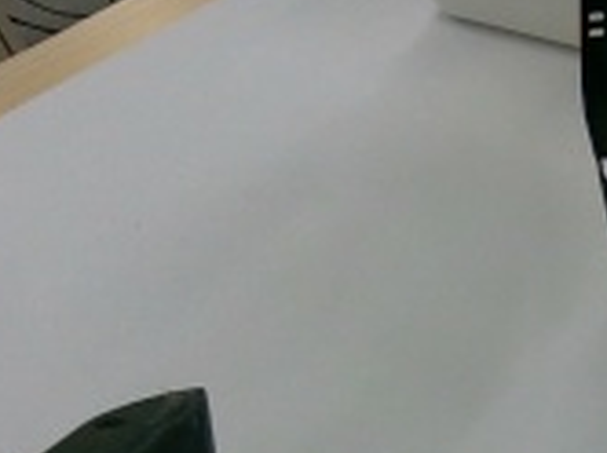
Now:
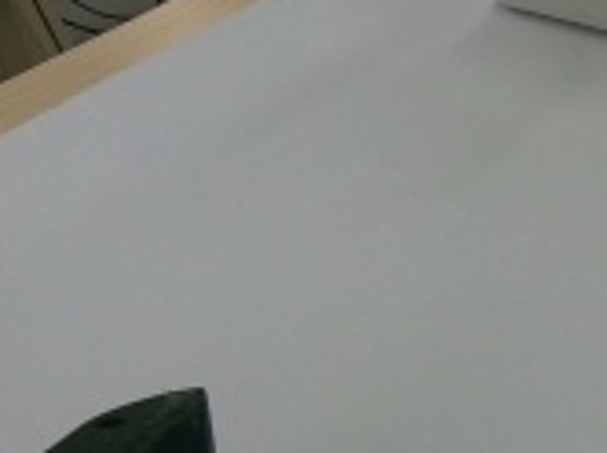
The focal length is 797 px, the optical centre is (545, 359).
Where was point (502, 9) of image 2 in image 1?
[447, 19]
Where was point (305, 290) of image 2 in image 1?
[233, 340]
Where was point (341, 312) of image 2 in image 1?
[272, 365]
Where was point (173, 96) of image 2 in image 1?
[97, 122]
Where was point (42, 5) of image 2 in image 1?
out of view
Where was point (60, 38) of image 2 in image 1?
[9, 40]
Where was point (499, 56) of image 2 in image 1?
[444, 69]
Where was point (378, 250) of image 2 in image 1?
[313, 292]
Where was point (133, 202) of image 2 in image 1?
[51, 244]
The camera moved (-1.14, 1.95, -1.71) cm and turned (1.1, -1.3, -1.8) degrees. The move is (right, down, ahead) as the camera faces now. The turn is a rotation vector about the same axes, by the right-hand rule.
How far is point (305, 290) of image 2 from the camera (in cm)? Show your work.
Same point in image 1: (233, 340)
Lens distortion: small
Without the rotation = (233, 340) rotated by (-1.1, 1.3, 1.8) degrees = (254, 346)
Parallax in y = 346 - 290 = 56 px
Pixels from centre = 346 - 359 = -13 px
Depth = (focal length × move down - pixels from centre × move ahead) / parallax = (797 × 1.95 - (-13) × (-1.71)) / 56 = (1554.15 - 22.23) / 56 = 1531.92 / 56 = 27.4 cm
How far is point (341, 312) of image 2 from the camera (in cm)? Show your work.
Same point in image 1: (272, 365)
Lens distortion: small
Without the rotation = (272, 365) rotated by (-1.1, 1.3, 1.8) degrees = (292, 372)
Parallax in y = 372 - 312 = 60 px
Pixels from centre = 372 - 359 = 13 px
Depth = (focal length × move down - pixels from centre × move ahead) / parallax = (797 × 1.95 - 13 × (-1.71)) / 60 = (1554.15 - (-22.23)) / 60 = 1576.38 / 60 = 26.3 cm
